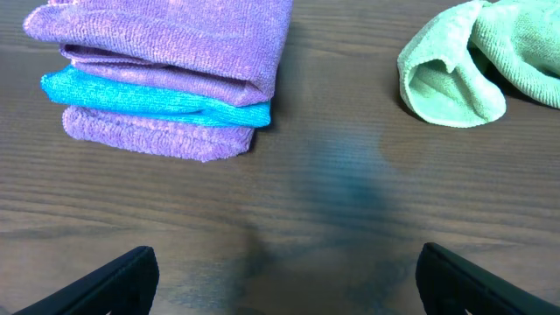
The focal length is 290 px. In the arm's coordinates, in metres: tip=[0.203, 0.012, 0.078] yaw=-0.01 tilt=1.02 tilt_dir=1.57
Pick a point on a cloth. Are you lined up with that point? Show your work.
Cloth: at (208, 42)
Spot straight below the gripper: (281, 294)
Error right in the picture: about -0.043 m
Error up in the picture: about 0.122 m
Picture right, in the arm's axes = (cos(yaw), sin(yaw)) = (cos(-0.01), sin(-0.01)) = (1.000, -0.010)
Picture up, in the arm's axes = (-sin(yaw), cos(yaw)) = (0.010, 1.000)
Move = error right * picture right + error up * picture up = -0.043 * (1.000, -0.010) + 0.122 * (0.010, 1.000) = (-0.042, 0.122) m
New position = tip + move = (0.203, 0.012) + (-0.042, 0.122) = (0.161, 0.134) m
Length of the move = sqrt((-0.042)^2 + 0.122^2) = 0.129 m
Lined up (within 0.02 m)? 0.129 >= 0.02, so no
